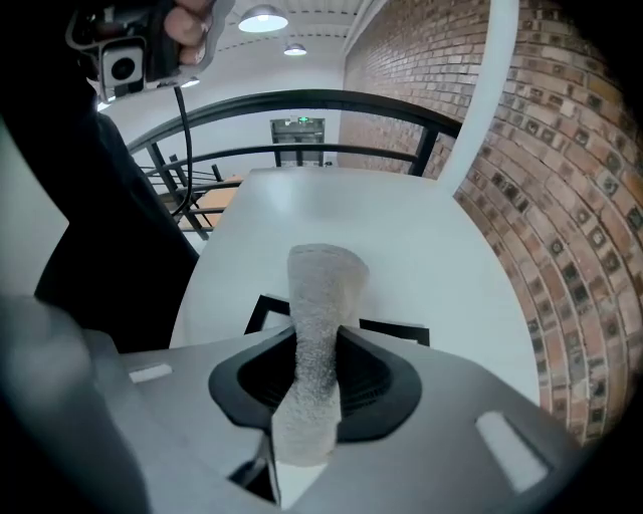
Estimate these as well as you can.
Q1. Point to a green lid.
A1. not in frame

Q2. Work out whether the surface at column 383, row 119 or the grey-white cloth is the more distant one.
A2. the surface at column 383, row 119

